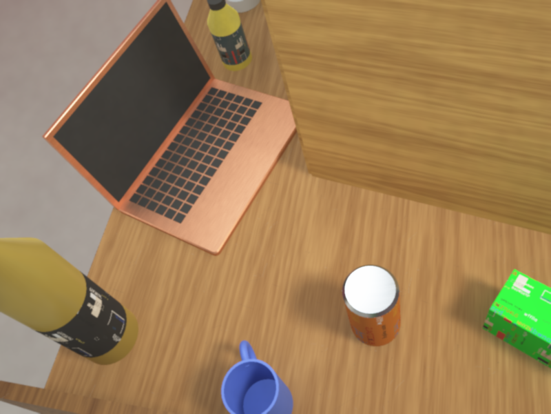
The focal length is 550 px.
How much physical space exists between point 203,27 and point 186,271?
543 millimetres

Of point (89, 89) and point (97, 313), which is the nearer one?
point (97, 313)

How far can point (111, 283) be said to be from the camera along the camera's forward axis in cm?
85.3

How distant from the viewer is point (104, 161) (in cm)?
85.9

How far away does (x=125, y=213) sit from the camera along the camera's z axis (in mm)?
907

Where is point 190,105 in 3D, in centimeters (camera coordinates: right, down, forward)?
(-15.3, -18.2, 98.4)

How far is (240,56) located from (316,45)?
419 millimetres

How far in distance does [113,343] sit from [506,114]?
1.880 feet

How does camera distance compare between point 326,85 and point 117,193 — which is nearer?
point 326,85

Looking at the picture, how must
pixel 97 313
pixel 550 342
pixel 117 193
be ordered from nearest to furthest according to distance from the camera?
pixel 550 342 < pixel 97 313 < pixel 117 193

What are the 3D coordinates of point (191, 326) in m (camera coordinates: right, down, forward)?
(-0.122, 0.173, 0.789)

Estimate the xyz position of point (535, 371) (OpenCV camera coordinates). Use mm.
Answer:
(317, 200, 666)

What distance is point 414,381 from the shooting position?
68.9 centimetres

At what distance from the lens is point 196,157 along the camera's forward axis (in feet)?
3.05

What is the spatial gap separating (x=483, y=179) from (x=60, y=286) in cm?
53.4

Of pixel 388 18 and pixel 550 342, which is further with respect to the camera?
pixel 550 342

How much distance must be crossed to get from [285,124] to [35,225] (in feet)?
5.16

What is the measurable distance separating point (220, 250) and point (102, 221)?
138.7 cm

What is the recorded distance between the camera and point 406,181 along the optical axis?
779 mm

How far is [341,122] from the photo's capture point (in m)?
0.72

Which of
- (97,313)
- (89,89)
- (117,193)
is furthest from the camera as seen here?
(117,193)

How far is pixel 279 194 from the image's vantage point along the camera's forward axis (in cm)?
87.2

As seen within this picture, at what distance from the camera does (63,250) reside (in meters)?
2.06
